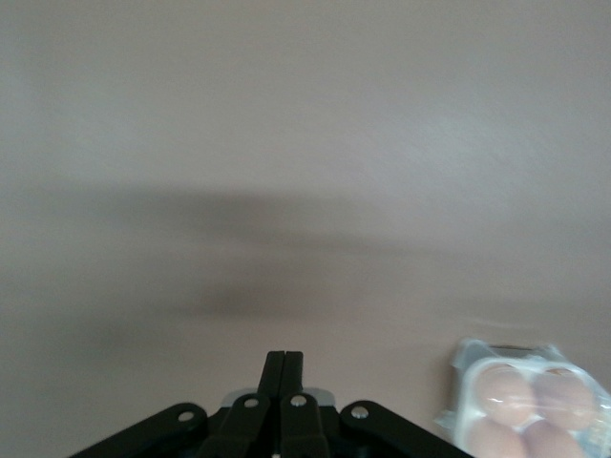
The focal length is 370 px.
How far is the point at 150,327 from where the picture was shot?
331 mm

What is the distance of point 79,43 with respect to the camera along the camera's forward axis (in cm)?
29.4

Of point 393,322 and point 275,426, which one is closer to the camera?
point 275,426

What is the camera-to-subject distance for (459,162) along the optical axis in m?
0.30

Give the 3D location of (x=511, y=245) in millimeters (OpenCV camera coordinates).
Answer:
(173, 11, 313)

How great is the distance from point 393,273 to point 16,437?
0.39 meters

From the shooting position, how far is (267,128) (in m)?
0.30

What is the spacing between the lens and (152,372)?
33.7 cm

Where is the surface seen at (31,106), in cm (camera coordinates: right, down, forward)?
(-22.8, -10.5, 30.3)

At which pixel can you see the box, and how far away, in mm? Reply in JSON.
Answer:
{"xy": [525, 401], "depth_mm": 287}

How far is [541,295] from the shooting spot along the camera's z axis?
0.32 m

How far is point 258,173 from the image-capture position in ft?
1.01

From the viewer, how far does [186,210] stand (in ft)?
1.03

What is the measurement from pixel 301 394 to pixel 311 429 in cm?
2.1

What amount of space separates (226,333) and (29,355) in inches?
7.29

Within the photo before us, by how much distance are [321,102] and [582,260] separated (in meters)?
0.26

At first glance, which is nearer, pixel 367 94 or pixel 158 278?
pixel 367 94
